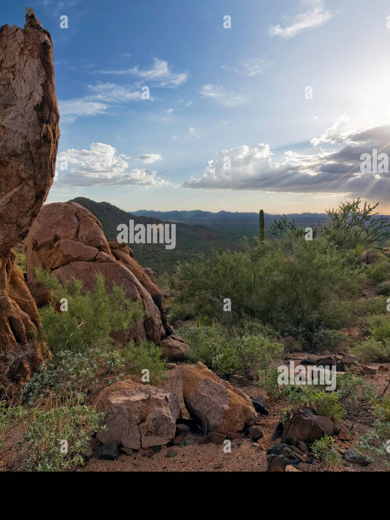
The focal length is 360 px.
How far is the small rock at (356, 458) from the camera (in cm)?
449.6
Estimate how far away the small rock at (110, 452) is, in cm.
490.6
